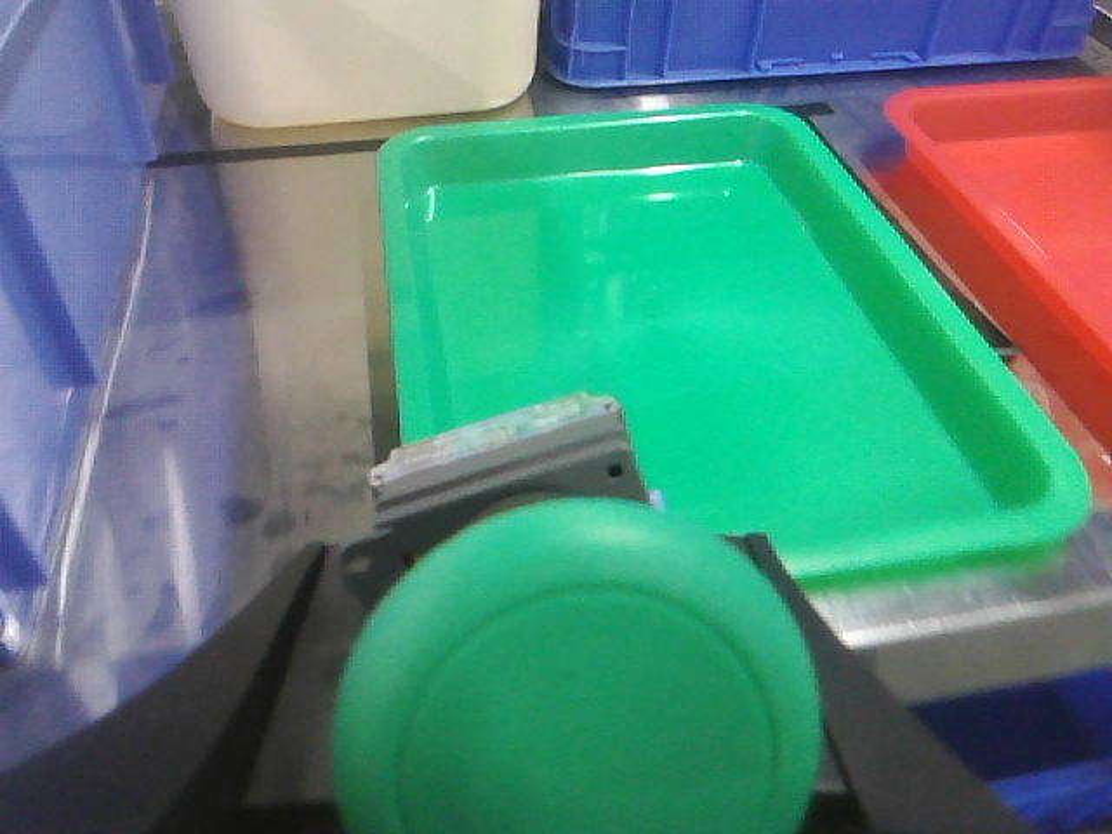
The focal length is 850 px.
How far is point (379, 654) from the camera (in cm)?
7.5
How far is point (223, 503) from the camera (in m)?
0.35
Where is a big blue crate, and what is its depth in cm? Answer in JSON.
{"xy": [600, 42], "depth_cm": 58.8}
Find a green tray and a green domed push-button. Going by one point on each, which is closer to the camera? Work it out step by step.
Green tray: at (688, 264), depth ≈ 46.9 cm
Green domed push-button: at (584, 668), depth ≈ 7.0 cm
Depths: 7.0 < 46.9
Answer: green domed push-button
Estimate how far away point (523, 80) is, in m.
0.59
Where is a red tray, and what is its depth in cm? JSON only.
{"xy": [1001, 181], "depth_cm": 53.1}
